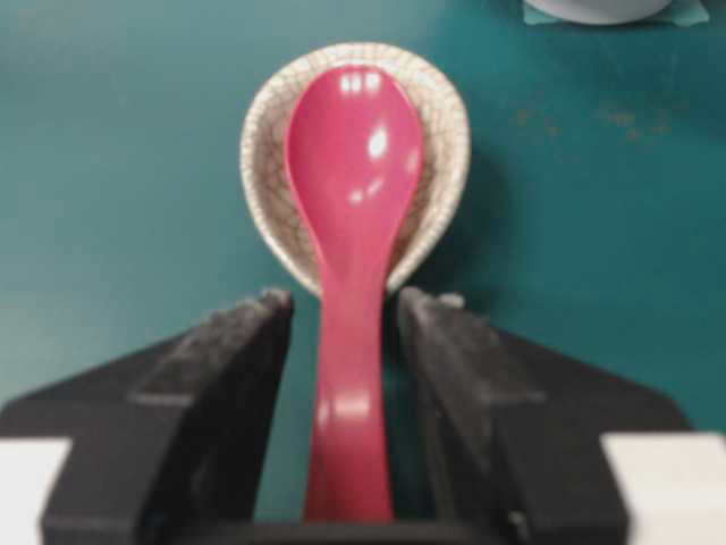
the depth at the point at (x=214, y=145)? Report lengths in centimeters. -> About 24.0 cm
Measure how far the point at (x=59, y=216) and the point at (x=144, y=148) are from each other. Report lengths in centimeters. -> About 3.5 cm
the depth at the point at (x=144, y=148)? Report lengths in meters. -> About 0.240 m
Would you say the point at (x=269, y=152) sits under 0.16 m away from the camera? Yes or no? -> No
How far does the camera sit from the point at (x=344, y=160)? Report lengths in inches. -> About 8.0 in
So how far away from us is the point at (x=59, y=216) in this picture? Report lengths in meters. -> About 0.225 m
